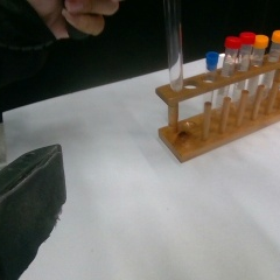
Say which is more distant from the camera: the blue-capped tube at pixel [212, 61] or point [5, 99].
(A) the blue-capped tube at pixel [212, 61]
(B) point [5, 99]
(B)
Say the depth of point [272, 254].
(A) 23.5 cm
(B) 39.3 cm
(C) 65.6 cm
(A)
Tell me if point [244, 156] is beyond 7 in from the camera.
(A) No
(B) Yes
(B)
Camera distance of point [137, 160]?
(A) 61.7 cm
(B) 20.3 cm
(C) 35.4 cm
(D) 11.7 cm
(C)
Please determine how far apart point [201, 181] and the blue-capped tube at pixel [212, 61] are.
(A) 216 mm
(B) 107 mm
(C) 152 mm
(C)
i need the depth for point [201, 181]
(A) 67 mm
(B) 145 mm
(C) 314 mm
(C)
